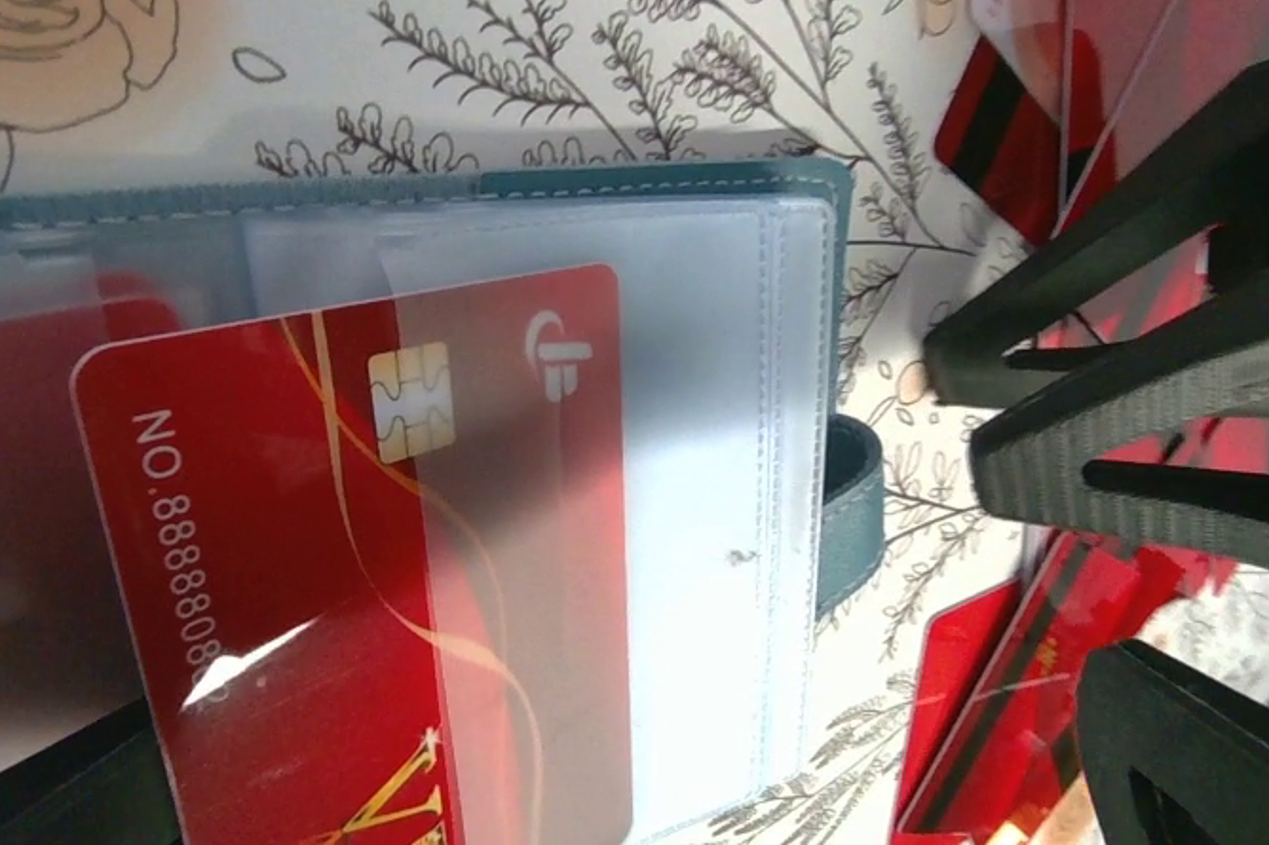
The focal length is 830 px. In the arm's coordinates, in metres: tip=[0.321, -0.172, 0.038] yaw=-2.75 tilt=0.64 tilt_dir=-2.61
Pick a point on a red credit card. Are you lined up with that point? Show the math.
Red credit card: pixel (356, 456)
Spot straight below the gripper: (635, 627)
Error right in the image ≈ -0.030 m
Error up in the image ≈ 0.033 m
Image right, in the arm's axes = (cos(yaw), sin(yaw)) = (cos(-2.75), sin(-2.75)) = (-0.924, -0.382)
Image up, in the arm's axes = (-sin(yaw), cos(yaw)) = (0.382, -0.924)
Move = error right × image right + error up × image up = -0.030 × (-0.924, -0.382) + 0.033 × (0.382, -0.924) = (0.040, -0.019) m
New position = tip + move = (0.321, -0.172) + (0.040, -0.019) = (0.361, -0.191) m
Distance to move = √(0.040² + (-0.019)²) = 0.044 m
Lined up (within 0.02 m)? 0.044 ≥ 0.02, so no
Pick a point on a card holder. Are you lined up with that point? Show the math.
Card holder: pixel (160, 247)
Spot straight below the gripper: (635, 627)
Error right in the image ≈ -0.041 m
Error up in the image ≈ 0.053 m
Image right, in the arm's axes = (cos(yaw), sin(yaw)) = (cos(-2.75), sin(-2.75)) = (-0.924, -0.382)
Image up, in the arm's axes = (-sin(yaw), cos(yaw)) = (0.382, -0.924)
Move = error right × image right + error up × image up = -0.041 × (-0.924, -0.382) + 0.053 × (0.382, -0.924) = (0.058, -0.033) m
New position = tip + move = (0.321, -0.172) + (0.058, -0.033) = (0.379, -0.205) m
Distance to move = √(0.058² + (-0.033)²) = 0.067 m
Lined up (within 0.02 m)? 0.067 ≥ 0.02, so no
